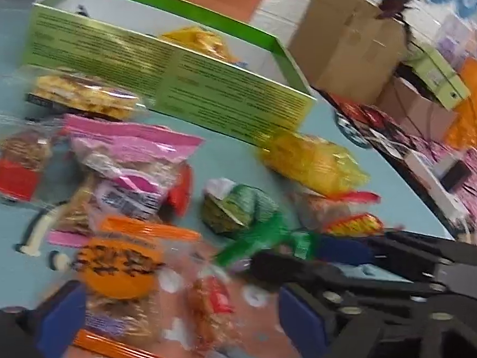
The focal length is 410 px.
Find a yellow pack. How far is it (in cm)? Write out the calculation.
Pixel: (311, 161)
Edges: (303, 187), (327, 140)
Apparent size = sqrt((327 - 303)^2 + (187 - 140)^2) = 53 px
Physical size: about 4.3 cm
Depth = focal length * physical size / apparent size = 410 * 4.3 / 53 = 33.3 cm
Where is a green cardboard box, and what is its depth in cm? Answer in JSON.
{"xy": [174, 76], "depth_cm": 35.3}
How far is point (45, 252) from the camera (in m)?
0.215
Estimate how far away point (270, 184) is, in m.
0.353
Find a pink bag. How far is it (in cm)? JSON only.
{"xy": [130, 158], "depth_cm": 22.0}
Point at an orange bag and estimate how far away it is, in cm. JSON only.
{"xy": [119, 268], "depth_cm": 17.5}
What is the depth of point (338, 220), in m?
0.280
